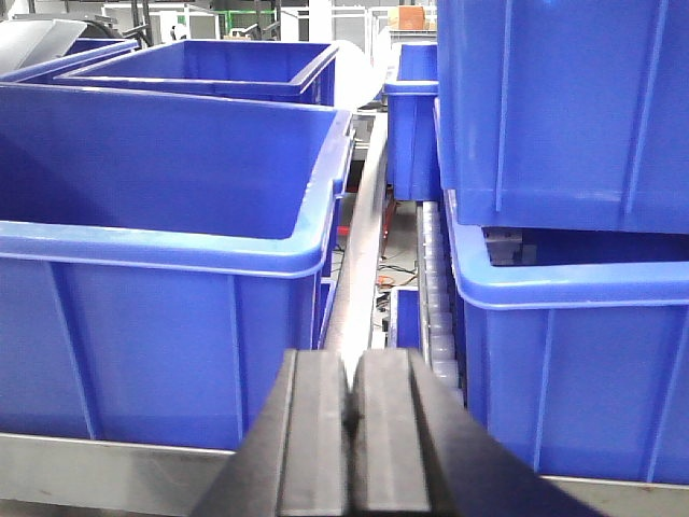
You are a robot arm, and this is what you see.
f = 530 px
how far apart the surface at (408,406) and the surface at (337,449)

I get 1.7cm.

how far apart the surface at (512,462) and the surface at (177,176)

I get 56.4cm.

how far apart the surface at (574,175) and the surface at (593,476)

I get 20.3cm.

whats closer to the camera the surface at (512,462) or the surface at (574,175)

It's the surface at (512,462).

